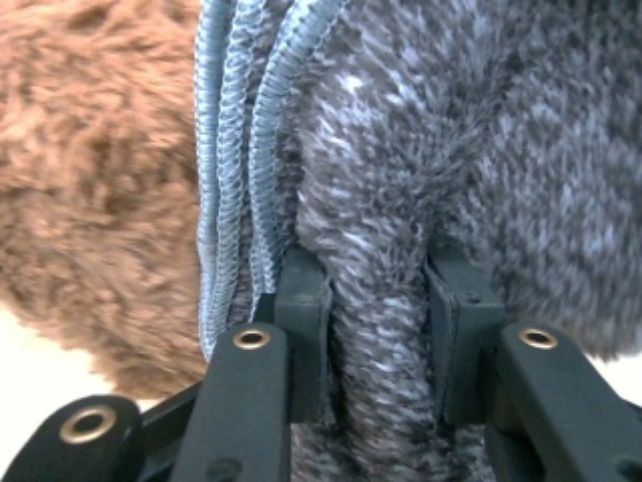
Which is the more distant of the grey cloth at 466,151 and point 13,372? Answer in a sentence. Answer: Ranking the grey cloth at 466,151 and point 13,372 by depth, the farther comes out as point 13,372.
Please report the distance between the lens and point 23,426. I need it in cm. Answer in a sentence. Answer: From the viewpoint of this photo, point 23,426 is 16.7 cm away.
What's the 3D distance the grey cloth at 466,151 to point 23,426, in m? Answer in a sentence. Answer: The Euclidean distance from the grey cloth at 466,151 to point 23,426 measures 0.186 m.
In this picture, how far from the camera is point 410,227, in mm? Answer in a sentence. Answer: The estimated depth of point 410,227 from the camera is 83 mm.
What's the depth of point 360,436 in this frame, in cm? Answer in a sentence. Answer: From the viewpoint of this photo, point 360,436 is 8.1 cm away.
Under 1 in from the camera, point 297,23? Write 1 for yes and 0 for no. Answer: 0
